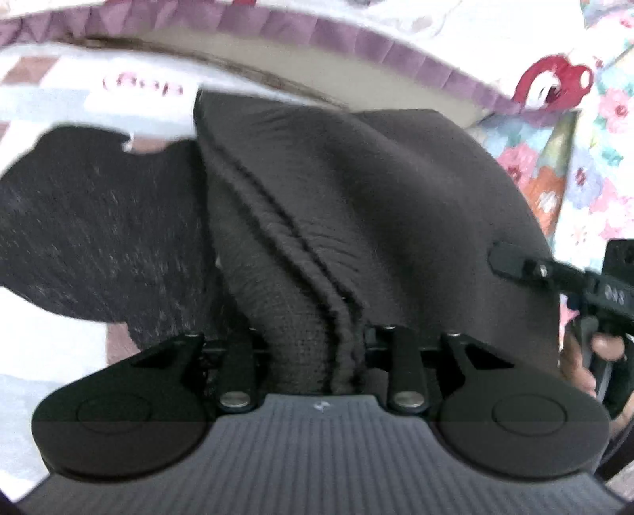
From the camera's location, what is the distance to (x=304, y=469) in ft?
0.142

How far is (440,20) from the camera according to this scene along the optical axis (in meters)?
0.306

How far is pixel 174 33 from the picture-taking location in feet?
0.866

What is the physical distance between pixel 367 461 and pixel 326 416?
0.015m

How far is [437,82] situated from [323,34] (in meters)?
0.199

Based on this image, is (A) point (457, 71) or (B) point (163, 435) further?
(A) point (457, 71)

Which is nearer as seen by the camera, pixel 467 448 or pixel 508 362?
pixel 467 448

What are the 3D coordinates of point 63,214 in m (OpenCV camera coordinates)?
(-0.150, -0.020, 0.126)

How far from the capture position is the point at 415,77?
0.390 m

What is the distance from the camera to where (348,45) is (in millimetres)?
335

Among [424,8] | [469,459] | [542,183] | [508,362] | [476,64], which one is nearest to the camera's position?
[469,459]

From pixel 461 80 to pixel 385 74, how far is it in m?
0.130

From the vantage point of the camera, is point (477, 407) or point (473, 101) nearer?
point (477, 407)

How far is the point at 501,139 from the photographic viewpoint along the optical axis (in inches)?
20.56

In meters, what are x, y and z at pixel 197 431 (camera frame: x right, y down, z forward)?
(-0.025, 0.038, 0.050)

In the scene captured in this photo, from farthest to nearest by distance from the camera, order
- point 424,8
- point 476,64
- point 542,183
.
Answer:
1. point 542,183
2. point 476,64
3. point 424,8

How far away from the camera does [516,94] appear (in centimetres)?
41.4

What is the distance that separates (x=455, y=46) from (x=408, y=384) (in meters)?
0.476

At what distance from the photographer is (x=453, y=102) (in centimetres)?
45.7

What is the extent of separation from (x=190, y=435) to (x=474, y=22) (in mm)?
536

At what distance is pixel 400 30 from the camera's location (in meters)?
0.317

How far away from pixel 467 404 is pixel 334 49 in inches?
16.53

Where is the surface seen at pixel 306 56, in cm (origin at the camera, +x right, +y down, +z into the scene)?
(-1.5, -26.4, 34.4)
